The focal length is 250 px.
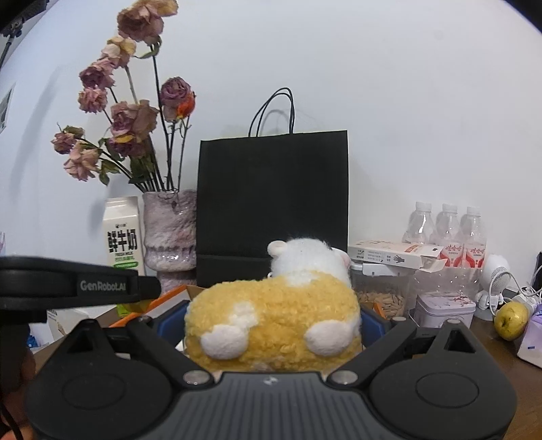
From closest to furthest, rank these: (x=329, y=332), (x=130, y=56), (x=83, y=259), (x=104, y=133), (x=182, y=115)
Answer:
(x=329, y=332)
(x=182, y=115)
(x=130, y=56)
(x=104, y=133)
(x=83, y=259)

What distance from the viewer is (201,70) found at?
0.47 m

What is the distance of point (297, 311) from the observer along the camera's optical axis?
0.286ft

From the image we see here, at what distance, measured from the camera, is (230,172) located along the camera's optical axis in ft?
1.30

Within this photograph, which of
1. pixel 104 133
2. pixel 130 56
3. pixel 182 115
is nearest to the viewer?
pixel 182 115

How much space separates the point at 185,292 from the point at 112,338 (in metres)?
0.36

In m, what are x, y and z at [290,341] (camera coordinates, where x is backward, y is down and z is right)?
(-0.084, 0.034, 0.007)

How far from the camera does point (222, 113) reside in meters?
0.48

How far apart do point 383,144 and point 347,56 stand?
21.1 centimetres

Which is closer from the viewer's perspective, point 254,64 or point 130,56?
point 130,56

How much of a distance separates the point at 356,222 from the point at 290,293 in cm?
41.1

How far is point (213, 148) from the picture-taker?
39.7cm

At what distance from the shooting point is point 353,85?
415 mm

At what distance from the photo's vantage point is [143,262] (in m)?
0.43

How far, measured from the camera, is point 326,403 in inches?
1.81

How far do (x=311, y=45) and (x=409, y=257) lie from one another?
0.47 meters

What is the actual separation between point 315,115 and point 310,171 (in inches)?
6.84

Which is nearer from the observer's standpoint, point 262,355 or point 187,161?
point 262,355

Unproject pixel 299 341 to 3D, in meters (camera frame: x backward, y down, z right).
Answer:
(-0.084, 0.034, 0.010)

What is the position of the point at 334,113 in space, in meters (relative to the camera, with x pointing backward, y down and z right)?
(-0.437, -0.257, 0.123)

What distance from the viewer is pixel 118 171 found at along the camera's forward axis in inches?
15.77

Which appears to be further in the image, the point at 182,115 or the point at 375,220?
the point at 375,220

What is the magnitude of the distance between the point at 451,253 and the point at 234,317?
0.46m
